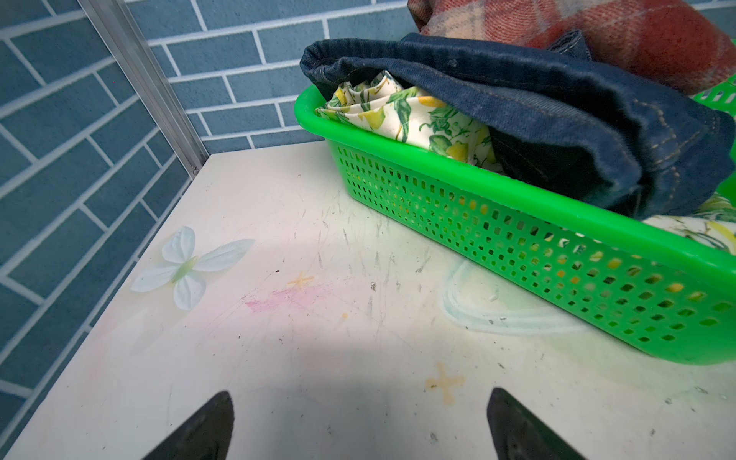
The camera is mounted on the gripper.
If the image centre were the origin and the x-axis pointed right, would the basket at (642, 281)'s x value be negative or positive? positive
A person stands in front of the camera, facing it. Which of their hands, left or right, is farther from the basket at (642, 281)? right
